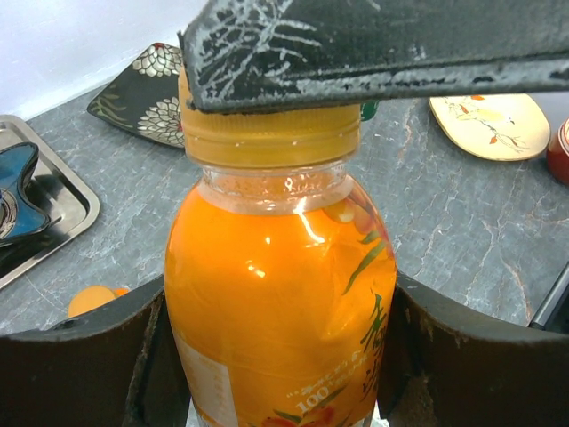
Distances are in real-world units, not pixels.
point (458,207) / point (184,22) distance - 583 mm
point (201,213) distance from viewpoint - 79 mm
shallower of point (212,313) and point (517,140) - point (212,313)
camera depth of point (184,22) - 648 mm
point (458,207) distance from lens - 507 mm
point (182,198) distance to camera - 481 mm
